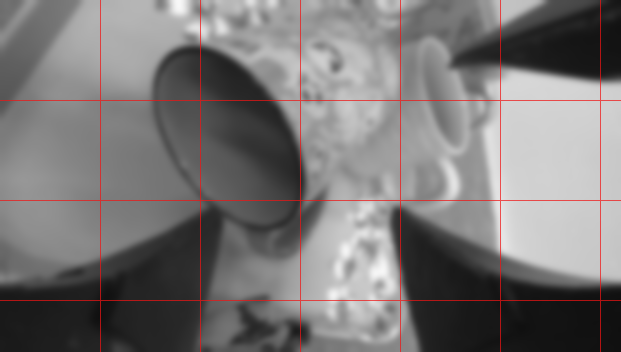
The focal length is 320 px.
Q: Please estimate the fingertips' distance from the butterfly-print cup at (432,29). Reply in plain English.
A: Approximately 22.0cm.
